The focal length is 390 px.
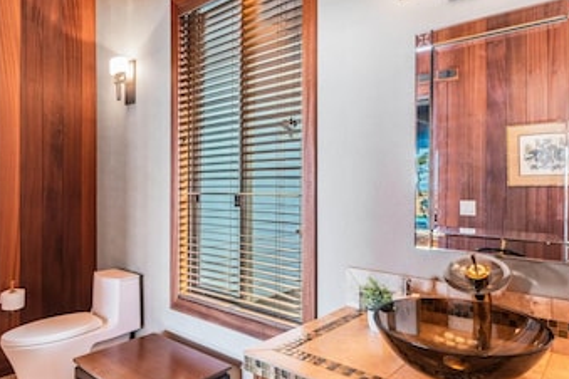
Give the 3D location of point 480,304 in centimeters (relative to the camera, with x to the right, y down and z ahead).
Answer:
(62, 36, 118)

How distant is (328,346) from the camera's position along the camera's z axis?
1.20 metres

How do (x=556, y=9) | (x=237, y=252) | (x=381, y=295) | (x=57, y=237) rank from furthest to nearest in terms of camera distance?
1. (x=57, y=237)
2. (x=237, y=252)
3. (x=381, y=295)
4. (x=556, y=9)

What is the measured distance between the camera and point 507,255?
3.98ft

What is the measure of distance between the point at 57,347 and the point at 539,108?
2.63 meters

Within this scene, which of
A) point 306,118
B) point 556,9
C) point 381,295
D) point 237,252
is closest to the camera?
point 556,9

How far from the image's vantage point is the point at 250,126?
6.96ft

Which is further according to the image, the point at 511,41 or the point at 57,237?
the point at 57,237

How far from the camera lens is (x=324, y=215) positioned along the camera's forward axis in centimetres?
171

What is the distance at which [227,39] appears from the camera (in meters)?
2.24

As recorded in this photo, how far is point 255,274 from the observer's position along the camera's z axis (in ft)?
6.83

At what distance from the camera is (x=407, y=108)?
1.45 m

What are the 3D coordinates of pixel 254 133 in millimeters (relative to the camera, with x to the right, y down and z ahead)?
(-156, -306, 2105)

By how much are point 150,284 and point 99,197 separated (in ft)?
3.11

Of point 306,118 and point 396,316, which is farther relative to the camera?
point 306,118

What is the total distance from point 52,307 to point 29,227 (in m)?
0.62

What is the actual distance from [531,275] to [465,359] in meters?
0.51

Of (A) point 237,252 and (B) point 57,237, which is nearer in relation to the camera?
(A) point 237,252

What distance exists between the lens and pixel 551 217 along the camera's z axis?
1.13 meters

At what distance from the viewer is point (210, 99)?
236cm

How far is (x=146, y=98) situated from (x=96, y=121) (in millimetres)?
713

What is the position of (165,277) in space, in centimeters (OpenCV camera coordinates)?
(-77, 58, 256)

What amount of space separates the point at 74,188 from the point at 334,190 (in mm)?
2301
